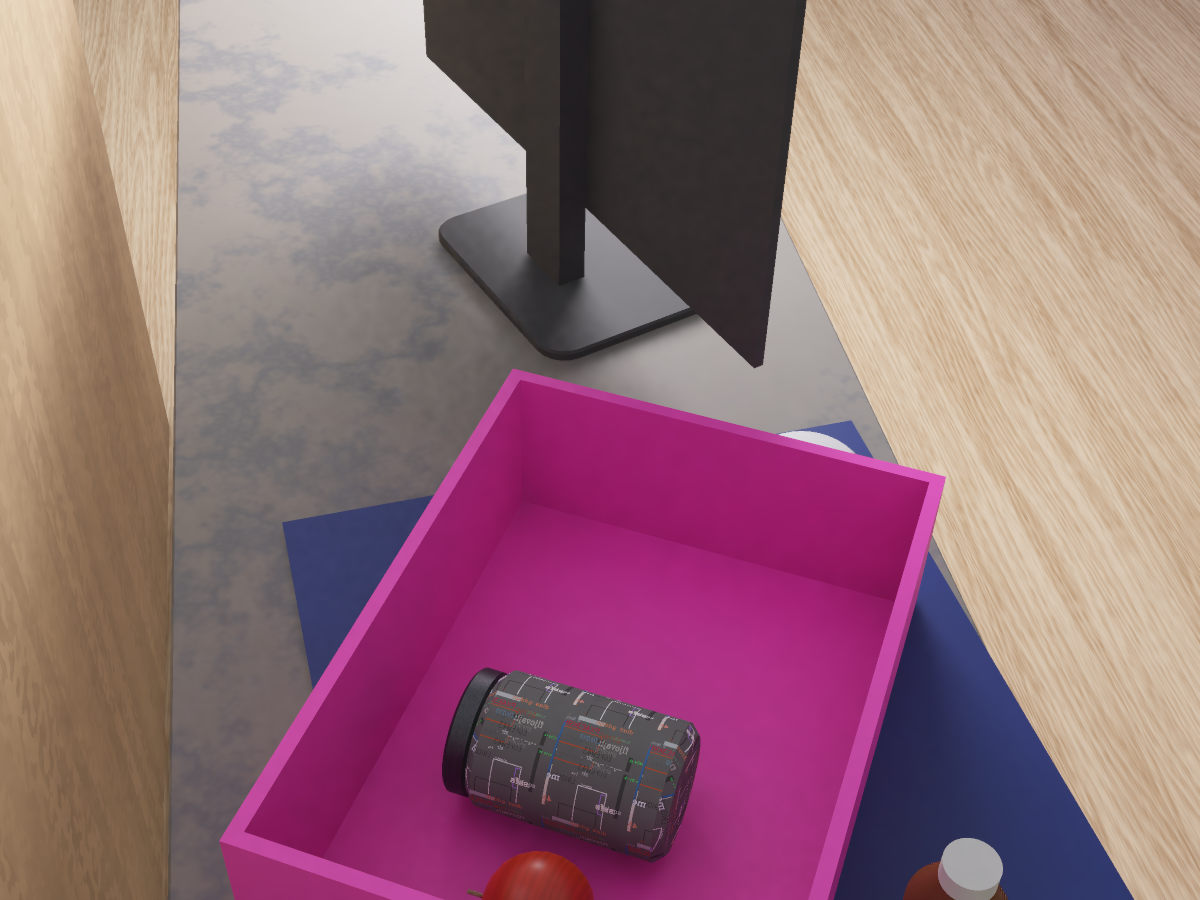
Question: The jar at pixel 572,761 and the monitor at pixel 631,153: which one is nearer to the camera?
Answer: The jar.

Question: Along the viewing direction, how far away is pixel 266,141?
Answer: ~150 centimetres.

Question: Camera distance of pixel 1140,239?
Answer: ~288 centimetres.

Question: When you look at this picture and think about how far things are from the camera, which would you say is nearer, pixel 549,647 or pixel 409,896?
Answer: Pixel 409,896.

